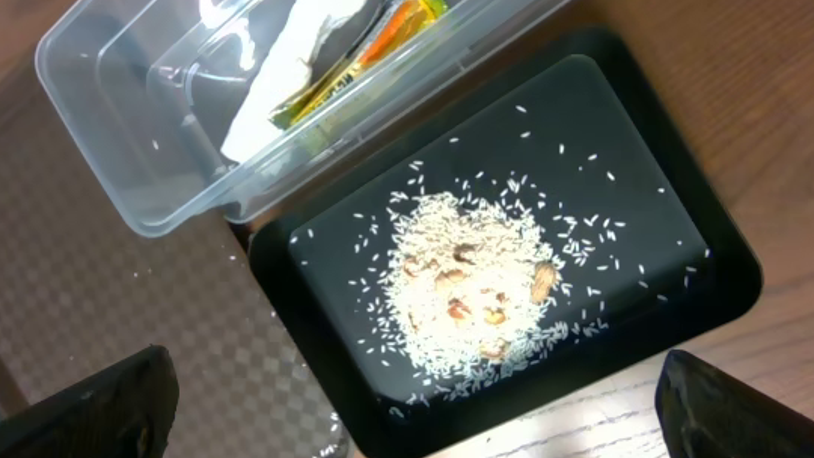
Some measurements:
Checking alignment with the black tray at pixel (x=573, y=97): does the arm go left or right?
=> Right!
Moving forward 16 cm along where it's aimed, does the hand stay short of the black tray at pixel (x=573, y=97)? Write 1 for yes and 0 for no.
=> 1
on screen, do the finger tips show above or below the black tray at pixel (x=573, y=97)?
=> Below
